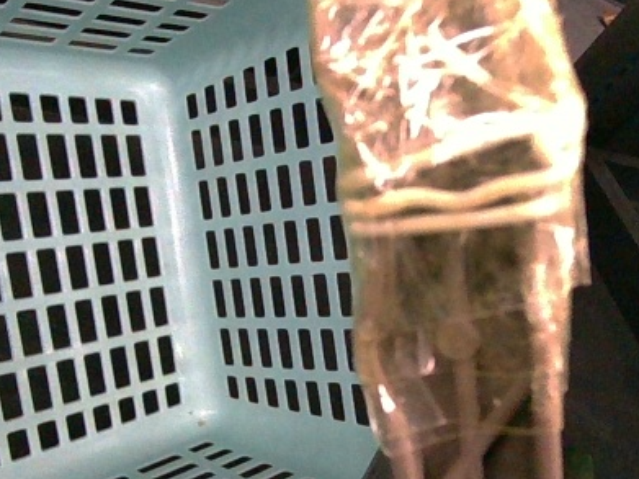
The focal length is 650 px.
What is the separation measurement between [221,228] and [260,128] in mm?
54

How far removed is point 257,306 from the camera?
0.335 metres

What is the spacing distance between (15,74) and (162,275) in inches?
4.30

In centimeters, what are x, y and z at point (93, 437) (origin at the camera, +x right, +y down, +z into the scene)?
(-10.5, 9.3, 30.8)

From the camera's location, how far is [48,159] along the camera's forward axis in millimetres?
304

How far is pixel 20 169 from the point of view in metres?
0.296

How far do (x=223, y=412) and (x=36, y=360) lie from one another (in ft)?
0.305

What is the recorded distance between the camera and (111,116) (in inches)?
13.15

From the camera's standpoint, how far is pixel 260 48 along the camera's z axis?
0.294m

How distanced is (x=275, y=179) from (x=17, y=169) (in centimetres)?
10.9

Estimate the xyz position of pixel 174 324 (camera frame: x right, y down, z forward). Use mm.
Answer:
(-74, 44, 340)

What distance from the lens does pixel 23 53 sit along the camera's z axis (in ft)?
0.982

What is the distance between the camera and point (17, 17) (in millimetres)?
270

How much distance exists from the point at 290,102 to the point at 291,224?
2.07 inches

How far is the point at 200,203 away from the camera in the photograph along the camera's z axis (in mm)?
341

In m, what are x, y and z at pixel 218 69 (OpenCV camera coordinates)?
(-0.046, -0.079, 0.318)

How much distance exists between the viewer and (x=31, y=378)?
0.294 meters
